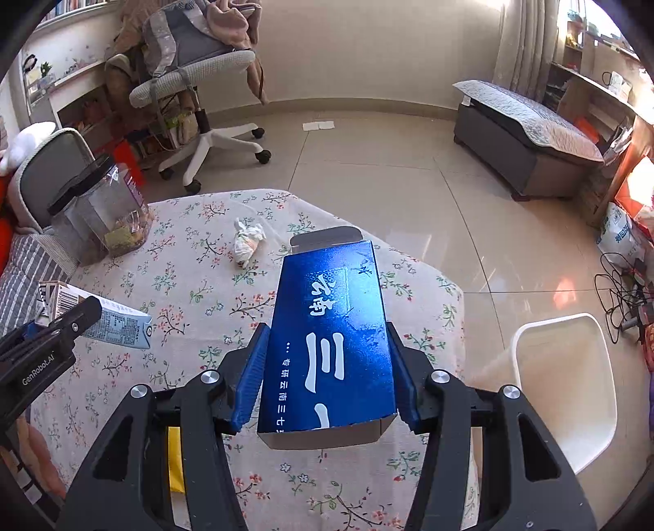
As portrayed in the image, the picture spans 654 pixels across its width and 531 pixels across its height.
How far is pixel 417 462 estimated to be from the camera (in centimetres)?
15.2

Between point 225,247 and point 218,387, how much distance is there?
284 mm

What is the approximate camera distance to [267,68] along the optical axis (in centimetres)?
118.6

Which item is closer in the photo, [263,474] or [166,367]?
[263,474]

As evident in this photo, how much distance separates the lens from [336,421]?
7.4cm

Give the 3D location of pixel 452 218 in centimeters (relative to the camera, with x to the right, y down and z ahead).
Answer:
(40.1, -15.6, 72.8)

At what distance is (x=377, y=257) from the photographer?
1.030ft

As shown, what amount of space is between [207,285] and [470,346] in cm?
53.0

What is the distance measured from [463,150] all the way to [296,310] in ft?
4.277

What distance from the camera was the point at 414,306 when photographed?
252 mm

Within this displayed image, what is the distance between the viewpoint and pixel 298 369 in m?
0.095

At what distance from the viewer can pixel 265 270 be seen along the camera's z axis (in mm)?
300

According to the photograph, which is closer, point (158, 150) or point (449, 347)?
point (449, 347)

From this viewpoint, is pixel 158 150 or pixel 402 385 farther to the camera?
pixel 158 150

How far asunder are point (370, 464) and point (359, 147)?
1120 millimetres

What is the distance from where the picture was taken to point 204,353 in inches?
9.21

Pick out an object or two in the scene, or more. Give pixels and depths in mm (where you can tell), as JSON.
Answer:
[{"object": "blue box", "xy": [327, 339], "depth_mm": 103}, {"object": "carton", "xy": [102, 319]}, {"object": "tabletop", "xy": [196, 262], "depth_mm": 312}]

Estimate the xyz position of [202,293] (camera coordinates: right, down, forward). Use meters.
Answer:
(-0.151, 0.032, 0.279)
